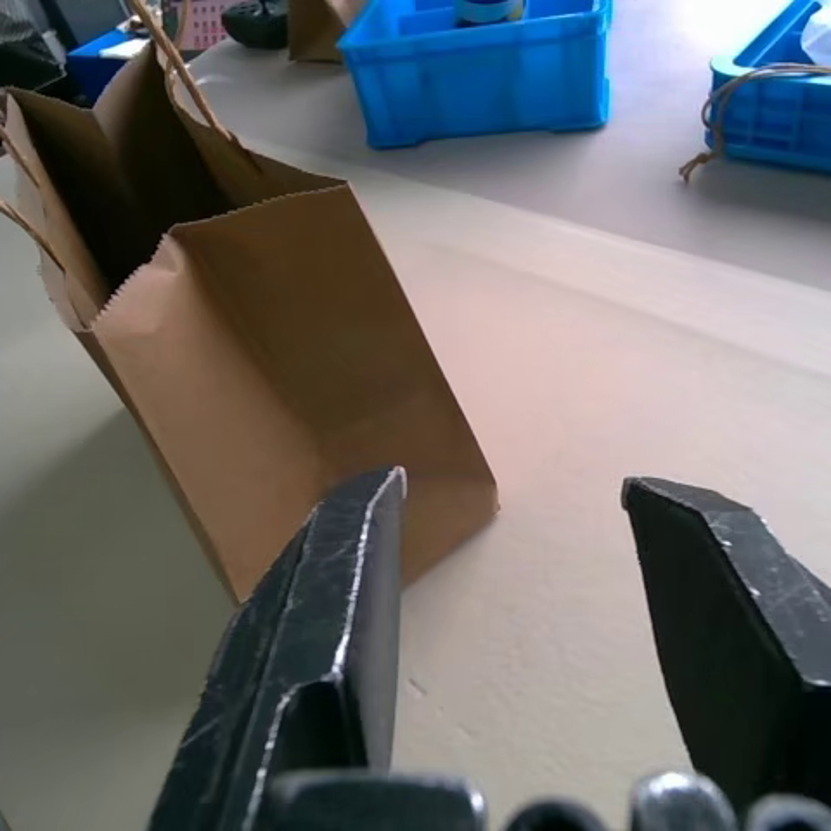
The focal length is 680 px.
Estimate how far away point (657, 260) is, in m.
0.376
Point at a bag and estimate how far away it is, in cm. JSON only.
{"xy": [265, 350], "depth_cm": 22.3}
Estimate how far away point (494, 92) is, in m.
0.491
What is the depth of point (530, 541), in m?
0.263
